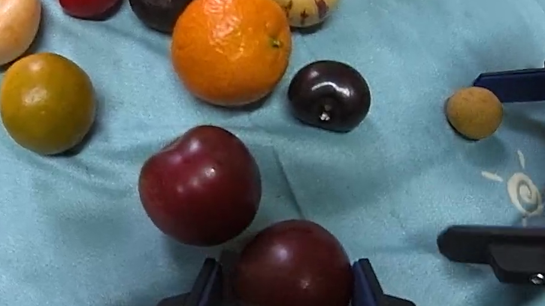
Let's figure out how wide the black plum at pixel (328, 92) is.
(A) 1.3 in (B) 3.2 in (C) 2.0 in (D) 0.8 in
(A) 1.3 in
Give the 3D distance separating the dark red plum at pixel (293, 275) and the black plum at pixel (328, 92).
(A) 2.7 in (B) 1.3 in
(A) 2.7 in
Which is closer to the camera if you compare the green-orange citrus at pixel (46, 102) and the black plum at pixel (328, 92)?
(A) the green-orange citrus (B) the black plum
(A) the green-orange citrus
What's the z-distance of the dark red plum at pixel (293, 275) from the camera?
(A) 4.1 in (B) 9.1 in
(A) 4.1 in
